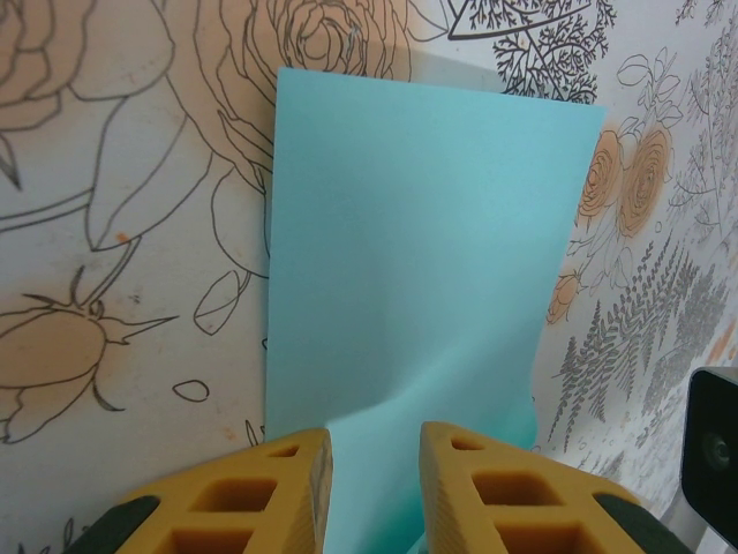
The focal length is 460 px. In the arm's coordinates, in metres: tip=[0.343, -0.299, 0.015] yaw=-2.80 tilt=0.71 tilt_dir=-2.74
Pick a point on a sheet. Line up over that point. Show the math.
Sheet: at (427, 231)
Where the gripper would land: (355, 431)
Error right in the picture ≈ 0.019 m
Error up in the picture ≈ 0.041 m
Picture right, in the arm's axes = (cos(yaw), sin(yaw)) = (cos(-2.80), sin(-2.80)) = (-0.942, -0.335)
Picture up, in the arm's axes = (-sin(yaw), cos(yaw)) = (0.335, -0.942)
Move = error right · picture right + error up · picture up = 0.019 · (-0.942, -0.335) + 0.041 · (0.335, -0.942) = (-0.004, -0.045) m
Target = tip + move = (0.343, -0.299) + (-0.004, -0.045) = (0.339, -0.344) m
Distance to move = √((-0.004)² + (-0.045)²) = 0.045 m
Lined up before moving (within 0.02 m)? 0.045 ≥ 0.02, so no
